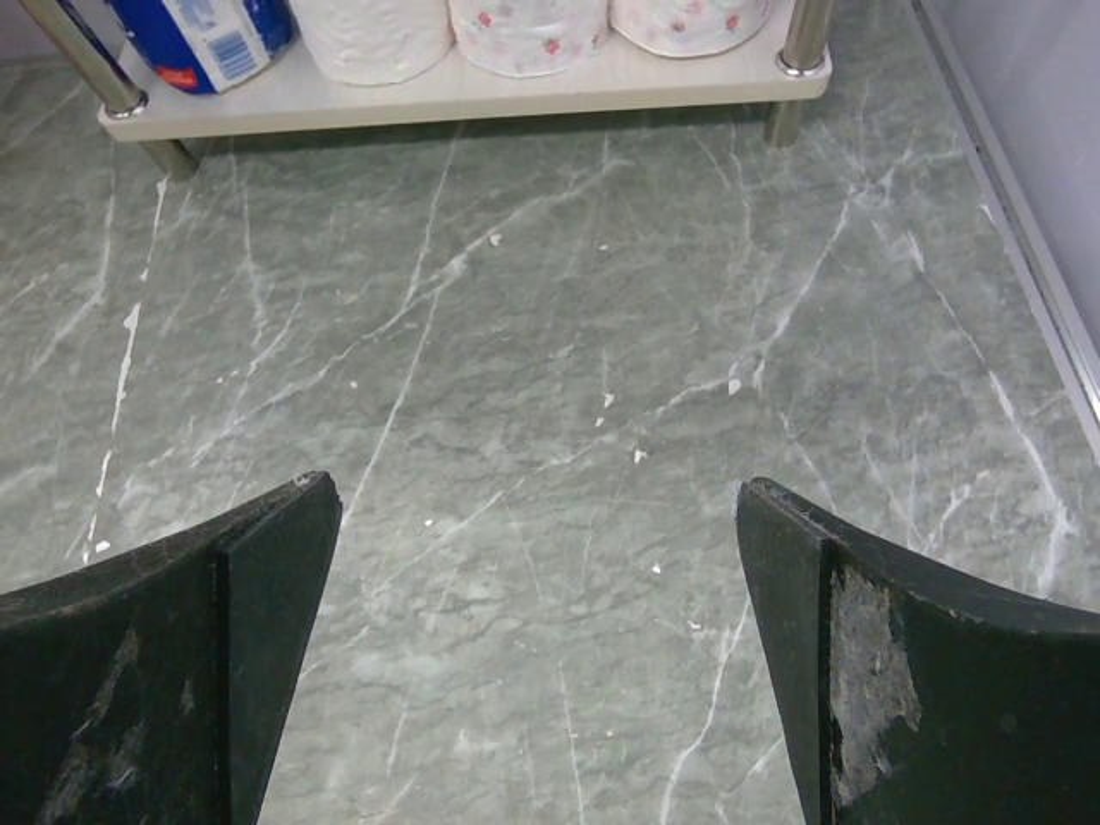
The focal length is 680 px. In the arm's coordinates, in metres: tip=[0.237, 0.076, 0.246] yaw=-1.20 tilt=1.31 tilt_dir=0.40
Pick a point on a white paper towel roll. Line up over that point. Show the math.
White paper towel roll: pixel (361, 42)
Spot straight below the gripper: (602, 618)
Offset right in the picture ~ -0.141 m
Offset up in the picture ~ 0.339 m
Picture right, in the arm's axes = (cos(yaw), sin(yaw)) = (cos(-1.20), sin(-1.20)) = (0.362, -0.932)
Picture up, in the arm's axes = (-sin(yaw), cos(yaw)) = (0.932, 0.362)
Move = offset right * picture right + offset up * picture up = -0.141 * (0.362, -0.932) + 0.339 * (0.932, 0.362) = (0.265, 0.254) m
New position = tip + move = (0.237, 0.076) + (0.265, 0.254) = (0.502, 0.330) m
Length of the move = sqrt(0.265**2 + 0.254**2) = 0.367 m
Lined up already (within 0.02 m)? 0.367 >= 0.02, so no
